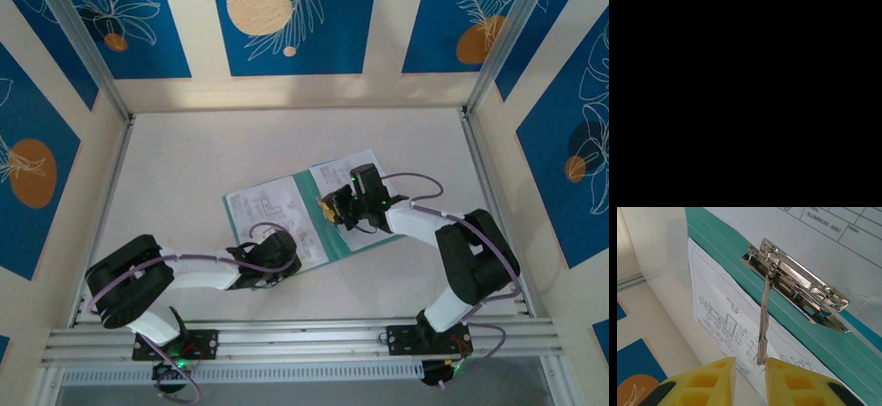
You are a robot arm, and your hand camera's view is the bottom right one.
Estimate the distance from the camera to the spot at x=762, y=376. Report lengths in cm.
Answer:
25.5
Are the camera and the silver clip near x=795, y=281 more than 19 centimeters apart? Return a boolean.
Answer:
False
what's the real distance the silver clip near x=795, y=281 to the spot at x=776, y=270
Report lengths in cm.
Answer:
1.8
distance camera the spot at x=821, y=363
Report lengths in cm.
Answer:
14.3
